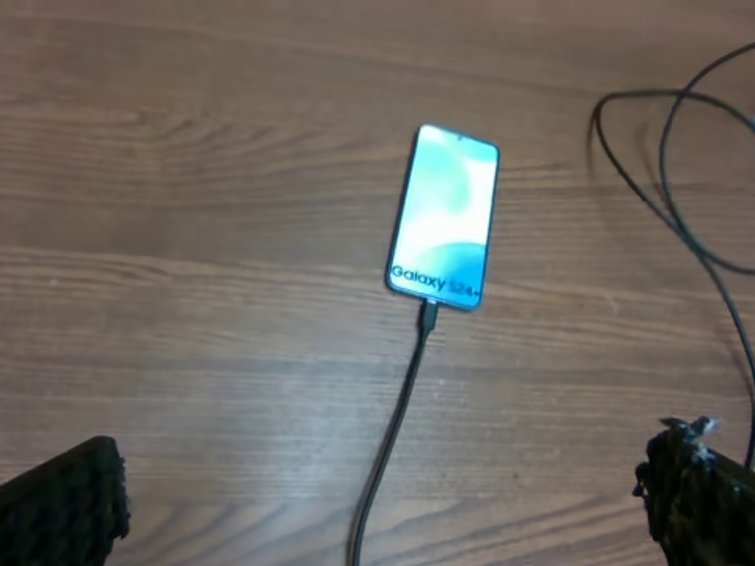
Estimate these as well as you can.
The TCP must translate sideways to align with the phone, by 59 mm to the right.
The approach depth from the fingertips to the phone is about 324 mm.
